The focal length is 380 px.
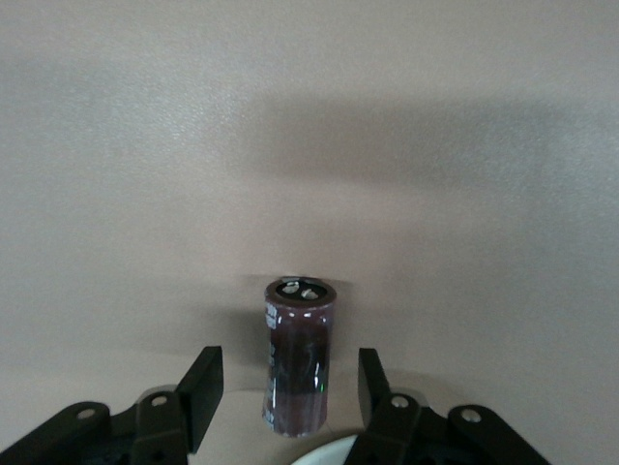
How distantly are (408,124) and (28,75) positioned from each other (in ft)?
0.50

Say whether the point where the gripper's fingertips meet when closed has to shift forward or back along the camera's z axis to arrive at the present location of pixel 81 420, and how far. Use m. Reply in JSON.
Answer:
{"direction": "back", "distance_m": 0.062}

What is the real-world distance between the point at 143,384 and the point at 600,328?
0.22m

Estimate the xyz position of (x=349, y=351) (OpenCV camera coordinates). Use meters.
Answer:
(0.018, 0.054, 0.177)

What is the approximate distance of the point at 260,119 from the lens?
0.492ft

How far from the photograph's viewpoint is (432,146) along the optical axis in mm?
151

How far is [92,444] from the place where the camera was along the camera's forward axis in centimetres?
10.1

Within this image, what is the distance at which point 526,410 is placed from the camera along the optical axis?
183 millimetres

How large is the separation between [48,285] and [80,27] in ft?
0.37

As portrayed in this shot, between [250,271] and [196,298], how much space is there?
29 mm

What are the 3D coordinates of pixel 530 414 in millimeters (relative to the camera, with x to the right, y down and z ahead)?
(108, 88, 184)

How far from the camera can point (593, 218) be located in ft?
0.51

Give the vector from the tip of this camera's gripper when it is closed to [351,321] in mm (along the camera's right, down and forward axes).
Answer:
(28, -23, 8)

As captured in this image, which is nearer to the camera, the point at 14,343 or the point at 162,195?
the point at 162,195

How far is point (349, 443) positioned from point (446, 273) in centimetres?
9.7

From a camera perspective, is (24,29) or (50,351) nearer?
(24,29)

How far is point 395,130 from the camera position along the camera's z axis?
5.89 inches

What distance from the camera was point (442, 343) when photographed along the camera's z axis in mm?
175

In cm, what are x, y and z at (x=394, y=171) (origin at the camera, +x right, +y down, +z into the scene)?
(3.3, -2.7, 15.4)

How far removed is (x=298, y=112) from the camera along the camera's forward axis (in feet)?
0.49

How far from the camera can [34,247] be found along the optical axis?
167mm

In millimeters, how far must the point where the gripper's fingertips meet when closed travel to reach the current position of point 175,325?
59

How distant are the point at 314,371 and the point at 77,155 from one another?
0.13 meters

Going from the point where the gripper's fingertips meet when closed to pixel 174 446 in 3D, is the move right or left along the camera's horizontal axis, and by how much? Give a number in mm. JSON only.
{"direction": "left", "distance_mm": 22}

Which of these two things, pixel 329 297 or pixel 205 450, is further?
pixel 205 450
